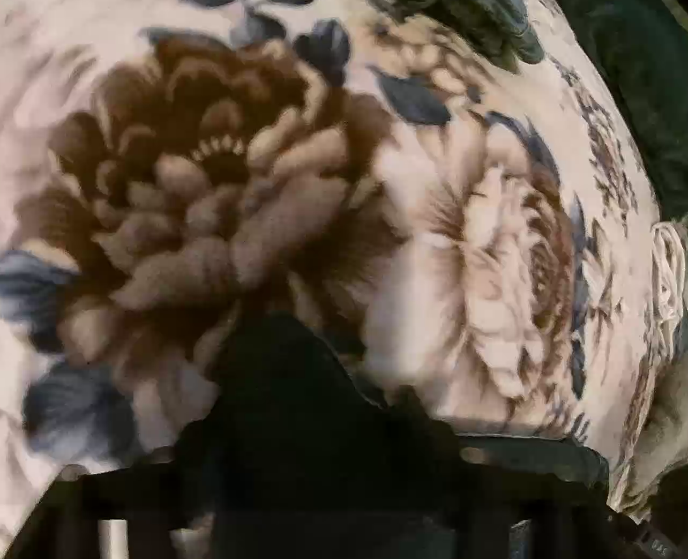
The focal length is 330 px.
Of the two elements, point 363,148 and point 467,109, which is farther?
point 467,109

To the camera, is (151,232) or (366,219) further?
(366,219)

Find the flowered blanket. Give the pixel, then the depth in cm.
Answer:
(206, 181), 10.0 cm

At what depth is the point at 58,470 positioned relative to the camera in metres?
0.067

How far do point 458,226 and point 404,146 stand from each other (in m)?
0.044

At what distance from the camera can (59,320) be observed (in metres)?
0.074

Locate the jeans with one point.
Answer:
(313, 529)

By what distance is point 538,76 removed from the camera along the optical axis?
21.4cm

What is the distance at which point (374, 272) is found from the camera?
12.4cm

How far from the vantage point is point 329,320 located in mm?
115

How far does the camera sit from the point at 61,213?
0.250ft

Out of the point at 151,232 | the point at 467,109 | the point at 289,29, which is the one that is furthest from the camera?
the point at 467,109

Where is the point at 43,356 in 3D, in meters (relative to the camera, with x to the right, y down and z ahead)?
(-0.097, 0.023, 0.070)

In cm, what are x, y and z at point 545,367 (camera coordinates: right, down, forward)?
(12.9, 5.2, 17.3)

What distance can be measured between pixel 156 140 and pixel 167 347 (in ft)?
0.232

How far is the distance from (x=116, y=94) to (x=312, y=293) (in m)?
0.107

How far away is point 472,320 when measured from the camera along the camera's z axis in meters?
0.145

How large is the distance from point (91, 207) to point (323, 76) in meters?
0.105

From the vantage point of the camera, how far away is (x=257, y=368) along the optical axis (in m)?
0.099
